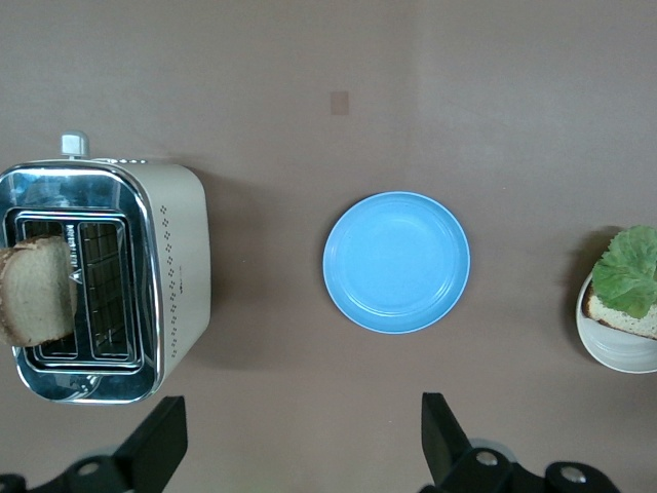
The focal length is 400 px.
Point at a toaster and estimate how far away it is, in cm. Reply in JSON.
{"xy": [130, 216], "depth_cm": 36.8}
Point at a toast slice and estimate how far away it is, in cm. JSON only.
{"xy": [37, 290], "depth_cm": 36.8}
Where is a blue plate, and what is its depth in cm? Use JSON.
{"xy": [397, 251], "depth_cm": 55.3}
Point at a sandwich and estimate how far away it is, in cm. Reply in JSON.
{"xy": [619, 300], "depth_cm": 53.2}
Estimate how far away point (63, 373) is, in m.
0.405
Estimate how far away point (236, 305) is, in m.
0.578
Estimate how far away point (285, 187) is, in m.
0.541
